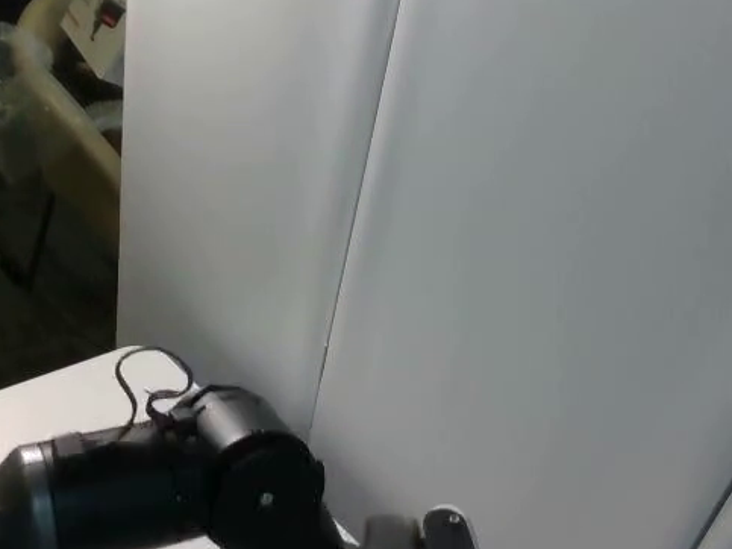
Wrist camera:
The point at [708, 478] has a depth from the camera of 63.3 cm.
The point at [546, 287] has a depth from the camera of 69.7 cm.
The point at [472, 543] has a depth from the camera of 48.9 cm.
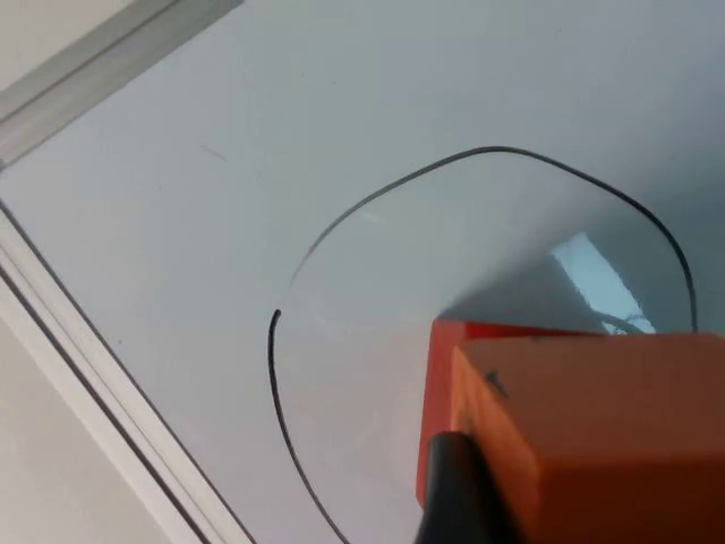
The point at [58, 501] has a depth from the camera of 20.2 cm.
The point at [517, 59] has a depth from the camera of 21.3 cm.
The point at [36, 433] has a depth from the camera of 20.3 cm.
